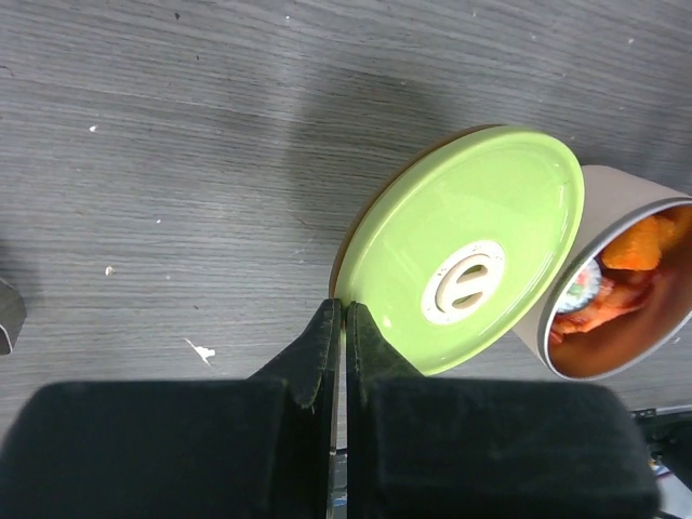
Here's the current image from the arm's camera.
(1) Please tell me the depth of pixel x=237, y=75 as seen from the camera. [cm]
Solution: Approximately 17.2 cm
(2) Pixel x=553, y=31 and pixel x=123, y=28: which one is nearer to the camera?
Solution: Pixel x=123, y=28
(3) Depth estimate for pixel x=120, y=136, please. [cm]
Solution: Approximately 17.0 cm
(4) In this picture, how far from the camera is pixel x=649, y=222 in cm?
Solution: Approximately 23.2 cm
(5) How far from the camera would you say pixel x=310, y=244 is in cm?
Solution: Approximately 22.3 cm
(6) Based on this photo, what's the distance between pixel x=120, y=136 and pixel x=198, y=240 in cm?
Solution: Approximately 5.6 cm
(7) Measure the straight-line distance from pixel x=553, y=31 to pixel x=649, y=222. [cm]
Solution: Approximately 11.6 cm
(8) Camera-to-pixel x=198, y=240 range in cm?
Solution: Approximately 20.3 cm
